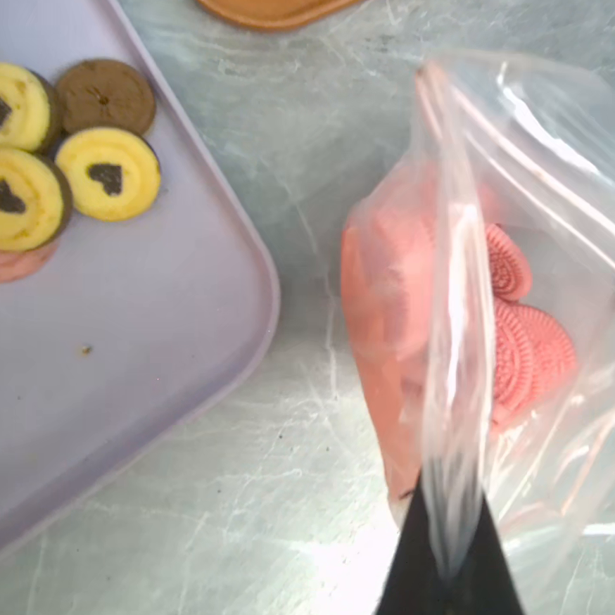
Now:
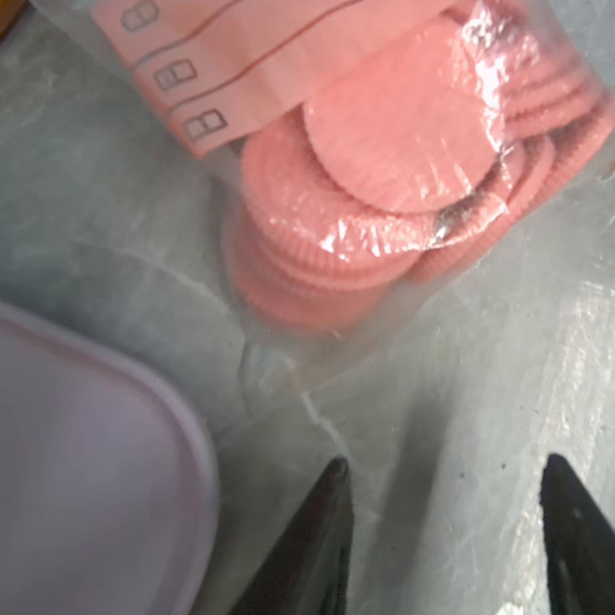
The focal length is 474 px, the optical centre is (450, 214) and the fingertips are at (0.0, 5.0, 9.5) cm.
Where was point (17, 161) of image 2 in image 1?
[256, 97]
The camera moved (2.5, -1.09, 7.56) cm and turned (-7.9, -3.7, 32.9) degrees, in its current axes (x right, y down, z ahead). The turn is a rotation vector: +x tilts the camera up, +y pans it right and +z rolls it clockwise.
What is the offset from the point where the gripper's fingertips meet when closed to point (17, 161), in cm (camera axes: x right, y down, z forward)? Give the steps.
Same point in image 1: (256, 97)
Lens distortion: small
Without the rotation = (256, 97) rotated by (7.9, 3.7, -32.9) degrees = (235, 151)
Parallax in x = 235 - 17 = 218 px
Pixels from centre = 235 - 450 = -215 px
Depth = (focal length · move right - pixels from centre · move ahead) / parallax = (474 · 2.5 - (-215) · 7.56) / 218 = (1185 - (-1625.4)) / 218 = 2810.4 / 218 = 12.9 cm
Right of the camera = (x - centre x) · depth / focal length = (17 - 450) · 12.9 / 474 = -11.8 cm
Down from the camera = (y - centre y) · depth / focal length = (161 - 214) · 12.9 / 474 = -1.4 cm
From the fingertips = (right, down, depth) - fingertips = (-11.8, -1.4, 12.9) - (0.0, 5.0, 9.5) = (-11.8, -6.4, 3.4) cm
Between the fingers? no
